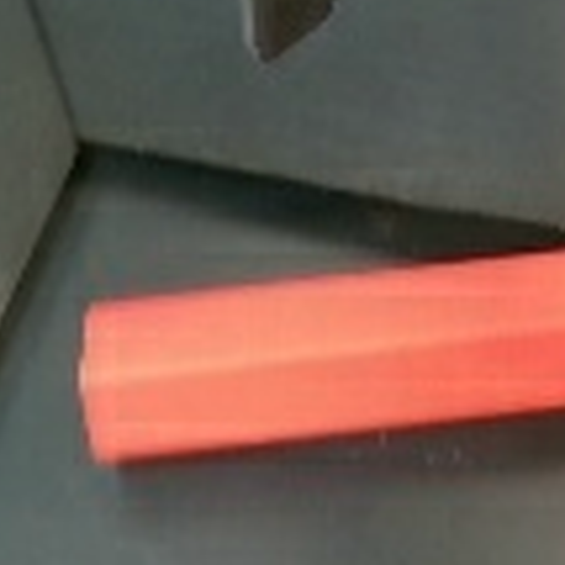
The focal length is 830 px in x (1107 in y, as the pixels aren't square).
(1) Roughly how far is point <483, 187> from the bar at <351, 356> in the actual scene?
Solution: I'd say 65 mm.
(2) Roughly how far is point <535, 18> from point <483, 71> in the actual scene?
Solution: I'd say 18 mm.
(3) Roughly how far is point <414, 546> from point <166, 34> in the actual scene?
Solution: I'd say 138 mm.
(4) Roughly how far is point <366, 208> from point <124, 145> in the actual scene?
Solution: I'd say 78 mm.
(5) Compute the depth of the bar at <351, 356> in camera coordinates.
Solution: It's roughly 197 mm from the lens.
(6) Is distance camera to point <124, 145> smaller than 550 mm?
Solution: yep
